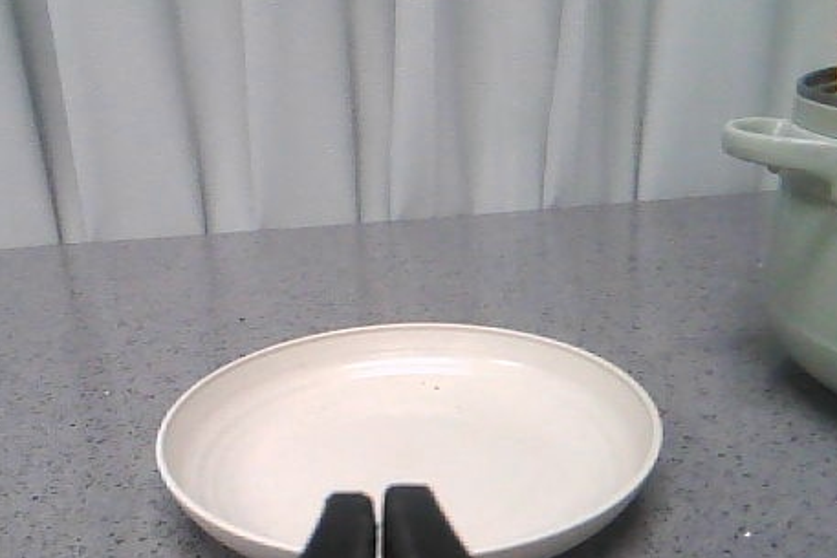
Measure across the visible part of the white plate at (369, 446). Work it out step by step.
True size ~ 18.7 cm
Edges: (158, 441), (656, 454)
Apparent size = sqrt((656 - 158)**2 + (454 - 441)**2) = 498 px
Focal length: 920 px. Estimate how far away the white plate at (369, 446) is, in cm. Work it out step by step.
Distance from the camera = focal length * true size / apparent size = 920 * 18.7 / 498 = 34.5 cm
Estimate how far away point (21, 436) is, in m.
0.43
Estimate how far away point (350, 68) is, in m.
0.75
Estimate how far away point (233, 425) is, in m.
0.39
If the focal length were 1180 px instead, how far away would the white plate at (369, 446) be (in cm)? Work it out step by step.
Distance from the camera = focal length * true size / apparent size = 1180 * 18.7 / 498 = 44.3 cm
